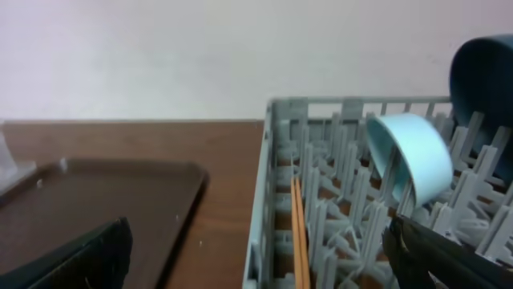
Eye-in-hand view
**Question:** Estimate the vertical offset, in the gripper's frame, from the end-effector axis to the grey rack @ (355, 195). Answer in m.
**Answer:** 0.100 m down

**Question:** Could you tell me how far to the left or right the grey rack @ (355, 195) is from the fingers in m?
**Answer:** 0.111 m to the right

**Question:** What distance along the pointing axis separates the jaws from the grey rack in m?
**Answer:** 0.166 m

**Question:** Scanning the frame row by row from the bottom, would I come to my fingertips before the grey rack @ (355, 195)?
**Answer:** yes

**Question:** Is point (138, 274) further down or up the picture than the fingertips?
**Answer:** down

